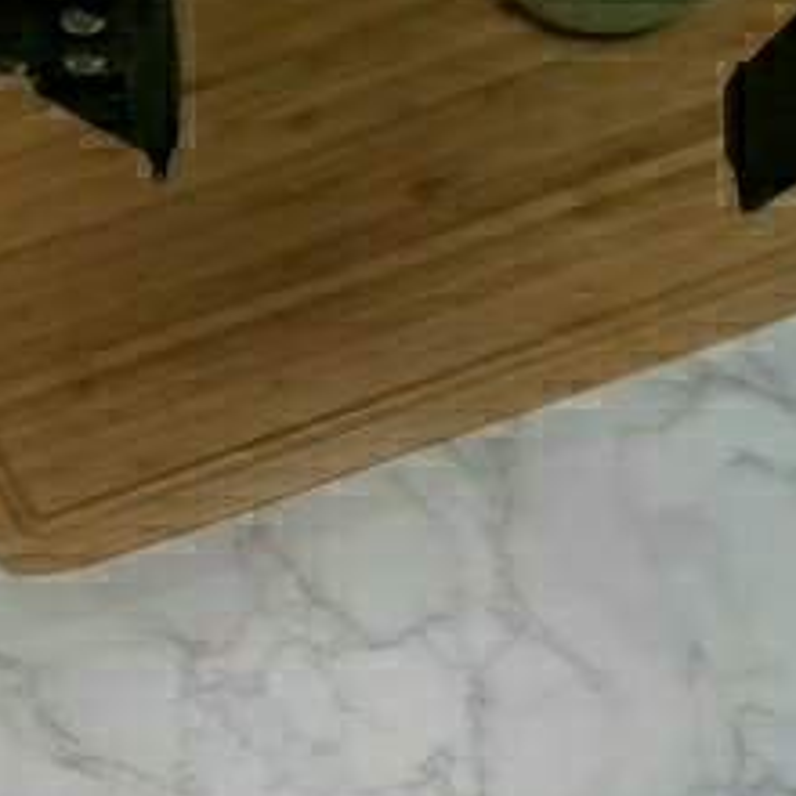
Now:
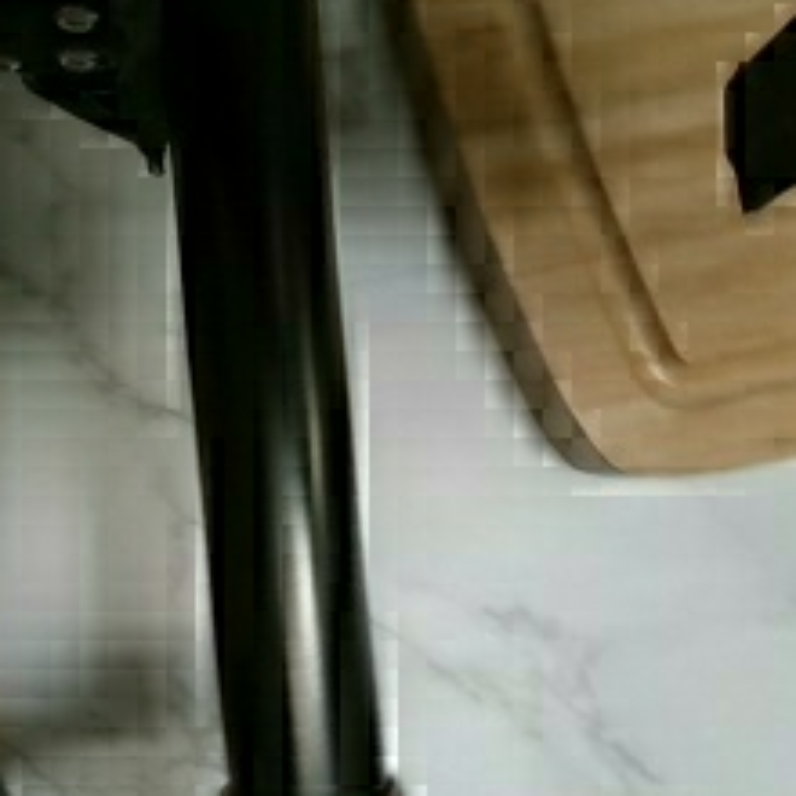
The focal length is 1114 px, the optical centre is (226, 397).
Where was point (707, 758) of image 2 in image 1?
[99, 727]
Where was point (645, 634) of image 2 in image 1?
[60, 661]
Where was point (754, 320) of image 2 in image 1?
[76, 488]
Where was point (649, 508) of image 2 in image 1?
[58, 592]
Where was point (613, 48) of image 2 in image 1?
out of view
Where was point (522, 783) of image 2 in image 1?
out of view
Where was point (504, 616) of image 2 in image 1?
out of view
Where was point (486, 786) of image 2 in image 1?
out of view
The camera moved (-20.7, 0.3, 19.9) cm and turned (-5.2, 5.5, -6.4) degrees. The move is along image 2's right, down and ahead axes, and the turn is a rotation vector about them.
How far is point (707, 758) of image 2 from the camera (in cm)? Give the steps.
Same point in image 1: (99, 727)
Lens distortion: small
Corrected for the turn = (99, 727) rotated by (5.2, -5.5, 6.4) degrees = (-37, 602)
Shift in x = -37 - 707 = -744 px
Pixels from centre = -37 - 226 = -263 px
Depth = (focal length * move right - pixels from centre * move ahead) / shift = (1114 * (-20.7) - (-263) * 19.9) / (-744) = (-23059.8 - (-5233.7)) / (-744) = -17826.1 / (-744) = 24.0 cm
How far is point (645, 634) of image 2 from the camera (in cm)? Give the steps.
Same point in image 1: (60, 661)
Lens distortion: small
Corrected for the turn = (60, 661) rotated by (5.2, -5.5, 6.4) degrees = (-71, 534)
Shift in x = -71 - 645 = -716 px
Pixels from centre = -71 - 226 = -297 px
Depth = (focal length * move right - pixels from centre * move ahead) / shift = (1114 * (-20.7) - (-297) * 19.9) / (-716) = (-23059.8 - (-5910.3)) / (-716) = -17149.5 / (-716) = 24.0 cm
